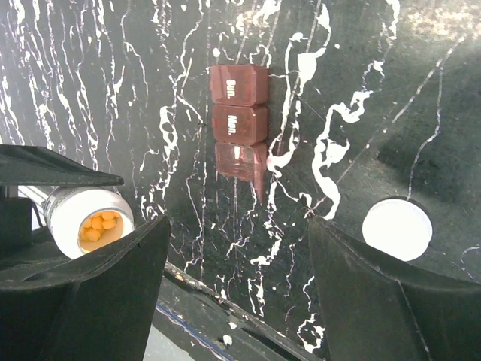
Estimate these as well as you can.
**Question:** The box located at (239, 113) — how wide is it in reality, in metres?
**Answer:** 0.028 metres

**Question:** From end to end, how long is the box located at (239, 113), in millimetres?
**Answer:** 43 millimetres

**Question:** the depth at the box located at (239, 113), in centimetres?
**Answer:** 21.6 centimetres

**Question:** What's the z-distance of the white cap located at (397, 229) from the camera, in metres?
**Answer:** 0.185 metres

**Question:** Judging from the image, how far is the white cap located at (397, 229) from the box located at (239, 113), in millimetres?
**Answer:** 132 millimetres

